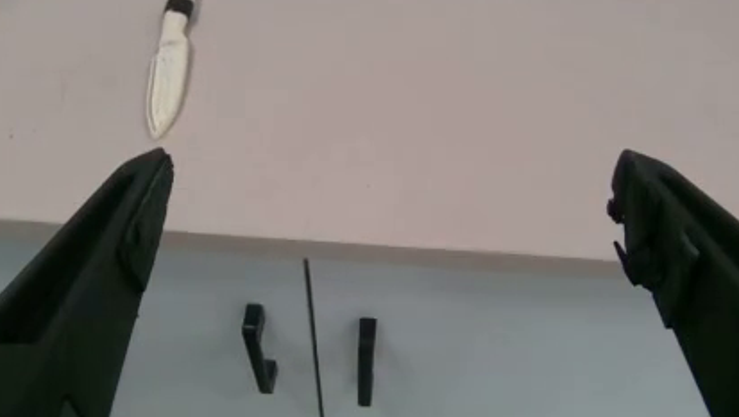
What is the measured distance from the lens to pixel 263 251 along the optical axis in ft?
1.145

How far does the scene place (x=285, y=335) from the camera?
440mm

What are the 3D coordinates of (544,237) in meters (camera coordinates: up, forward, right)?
(-0.016, 0.343, 0.102)

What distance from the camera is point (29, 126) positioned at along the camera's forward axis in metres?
0.403

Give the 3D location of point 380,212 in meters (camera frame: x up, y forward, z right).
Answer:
(-0.002, 0.356, 0.006)

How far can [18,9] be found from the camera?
0.500 meters

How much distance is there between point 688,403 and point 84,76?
0.525 m

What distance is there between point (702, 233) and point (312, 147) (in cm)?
31.3

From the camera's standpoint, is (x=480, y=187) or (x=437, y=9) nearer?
(x=480, y=187)

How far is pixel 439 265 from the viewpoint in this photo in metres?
0.345

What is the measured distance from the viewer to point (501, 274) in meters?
0.353

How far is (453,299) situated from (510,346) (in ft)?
0.230

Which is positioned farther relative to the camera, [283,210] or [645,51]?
[645,51]

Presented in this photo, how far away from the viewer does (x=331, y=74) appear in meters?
0.445

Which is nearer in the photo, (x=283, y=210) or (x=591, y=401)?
(x=283, y=210)

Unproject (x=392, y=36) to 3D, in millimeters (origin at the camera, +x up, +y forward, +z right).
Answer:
(143, 480, 19)

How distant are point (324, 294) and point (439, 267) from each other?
84 mm

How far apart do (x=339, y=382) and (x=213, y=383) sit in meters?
0.115

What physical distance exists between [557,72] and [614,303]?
18.7 cm

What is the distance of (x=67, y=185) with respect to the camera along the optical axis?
36.8cm

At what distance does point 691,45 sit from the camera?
18.95 inches
